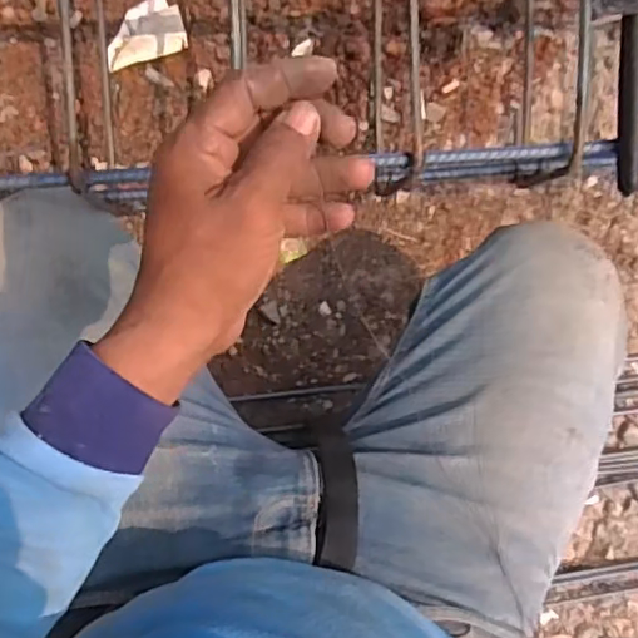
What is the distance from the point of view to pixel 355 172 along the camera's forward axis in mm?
362

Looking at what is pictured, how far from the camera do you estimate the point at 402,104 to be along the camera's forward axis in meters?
0.787

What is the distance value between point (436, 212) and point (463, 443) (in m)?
0.349

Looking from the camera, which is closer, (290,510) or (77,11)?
(290,510)

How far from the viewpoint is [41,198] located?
20.94 inches

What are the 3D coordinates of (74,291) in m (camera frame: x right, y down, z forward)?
(-0.172, -0.018, 0.494)

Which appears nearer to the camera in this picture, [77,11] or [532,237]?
[532,237]

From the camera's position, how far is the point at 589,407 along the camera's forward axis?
0.531m

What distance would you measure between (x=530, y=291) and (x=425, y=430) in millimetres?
128

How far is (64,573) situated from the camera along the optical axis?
1.013ft

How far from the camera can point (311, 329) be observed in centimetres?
76.8

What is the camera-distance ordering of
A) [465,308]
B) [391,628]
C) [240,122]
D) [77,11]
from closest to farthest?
[240,122]
[391,628]
[465,308]
[77,11]

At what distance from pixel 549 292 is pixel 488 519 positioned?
17.1 centimetres

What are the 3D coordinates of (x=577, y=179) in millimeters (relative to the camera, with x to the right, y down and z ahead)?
(266, -140, 817)

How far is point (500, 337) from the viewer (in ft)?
1.755

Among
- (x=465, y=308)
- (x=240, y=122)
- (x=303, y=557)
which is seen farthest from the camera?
(x=465, y=308)

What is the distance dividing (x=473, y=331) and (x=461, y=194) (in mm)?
289

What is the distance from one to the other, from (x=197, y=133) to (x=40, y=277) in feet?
0.771

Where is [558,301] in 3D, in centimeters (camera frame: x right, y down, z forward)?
(16.9, -0.9, 54.7)

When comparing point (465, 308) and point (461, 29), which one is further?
point (461, 29)

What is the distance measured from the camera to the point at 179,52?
738mm

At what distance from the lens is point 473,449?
501mm

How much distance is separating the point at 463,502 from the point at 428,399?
80 mm
